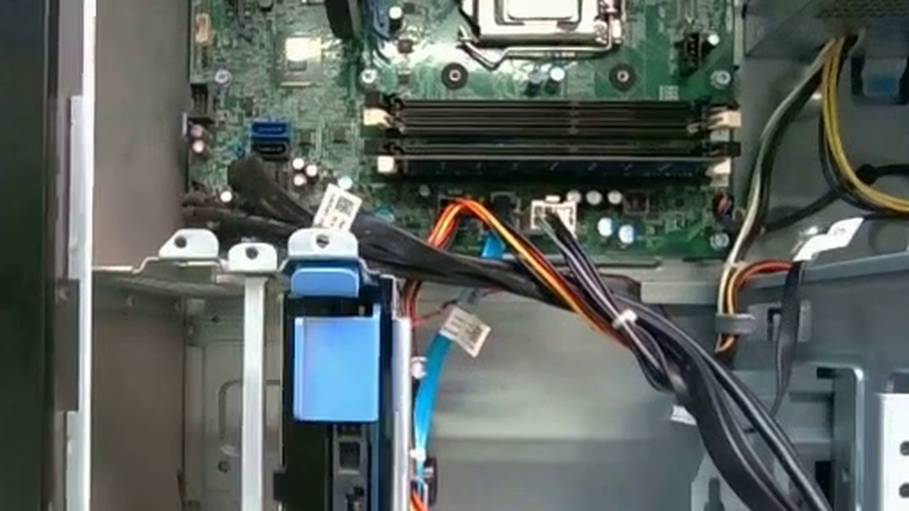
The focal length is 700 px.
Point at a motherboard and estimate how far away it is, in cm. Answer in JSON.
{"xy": [524, 57], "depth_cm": 31.3}
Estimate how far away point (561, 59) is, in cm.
31.3
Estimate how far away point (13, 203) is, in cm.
16.2
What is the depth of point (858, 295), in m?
0.23
